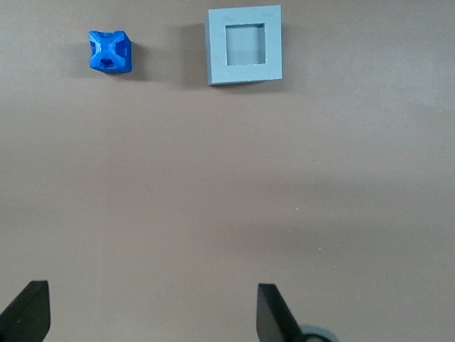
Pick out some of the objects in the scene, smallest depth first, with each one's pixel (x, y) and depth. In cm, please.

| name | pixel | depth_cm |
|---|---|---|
| blue plastic cube | [111, 51] | 44.3 |
| light blue square block | [243, 44] | 46.9 |

